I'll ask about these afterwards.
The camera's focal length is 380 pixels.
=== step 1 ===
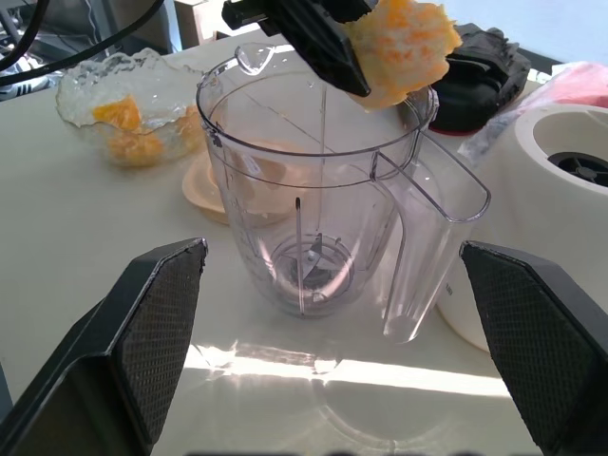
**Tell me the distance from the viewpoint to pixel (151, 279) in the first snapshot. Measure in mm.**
70 mm

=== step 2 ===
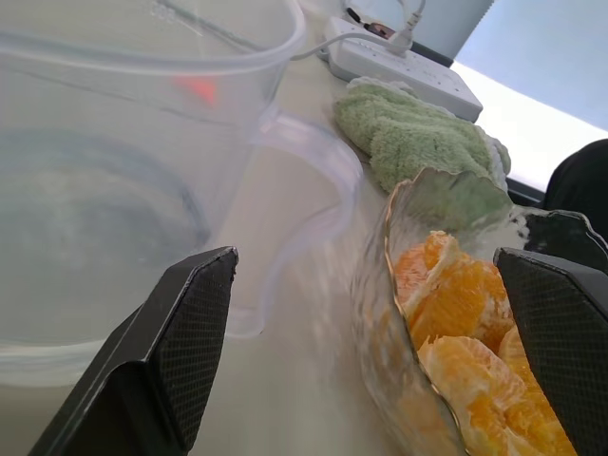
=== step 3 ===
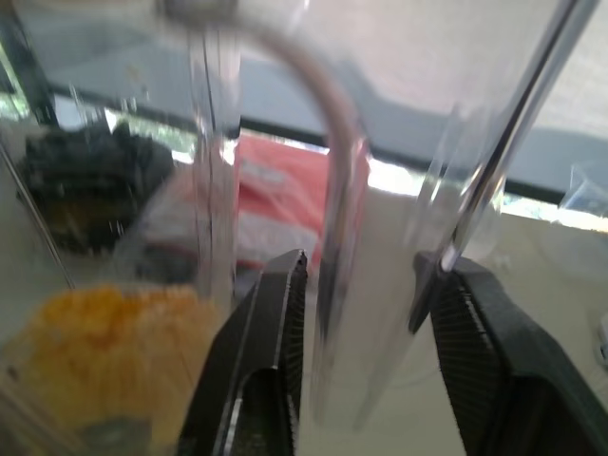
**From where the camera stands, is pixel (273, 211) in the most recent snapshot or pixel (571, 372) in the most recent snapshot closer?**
pixel (571, 372) in the most recent snapshot

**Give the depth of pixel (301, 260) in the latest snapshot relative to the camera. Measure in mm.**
91 mm

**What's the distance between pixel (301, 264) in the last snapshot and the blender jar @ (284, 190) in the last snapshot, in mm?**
283 mm

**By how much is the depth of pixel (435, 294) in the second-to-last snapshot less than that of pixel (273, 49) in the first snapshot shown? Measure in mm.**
74 mm

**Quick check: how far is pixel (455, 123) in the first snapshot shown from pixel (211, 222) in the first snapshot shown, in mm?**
337 mm

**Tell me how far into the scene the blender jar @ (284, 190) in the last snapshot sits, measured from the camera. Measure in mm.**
369 mm

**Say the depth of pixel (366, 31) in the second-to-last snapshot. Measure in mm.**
402 mm

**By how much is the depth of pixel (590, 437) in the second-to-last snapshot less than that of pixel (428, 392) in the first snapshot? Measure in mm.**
200 mm

